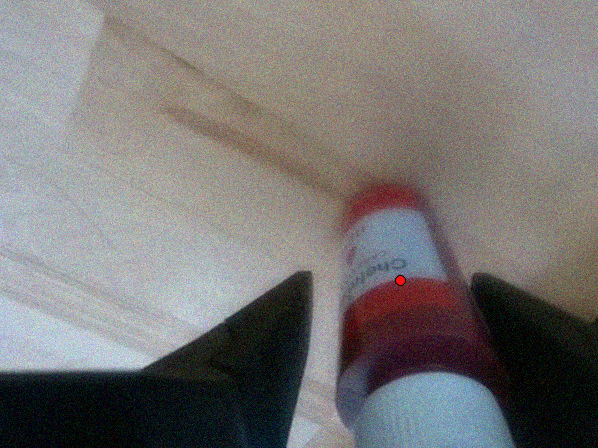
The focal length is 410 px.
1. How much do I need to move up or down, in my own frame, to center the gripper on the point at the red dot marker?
1.5 cm up.
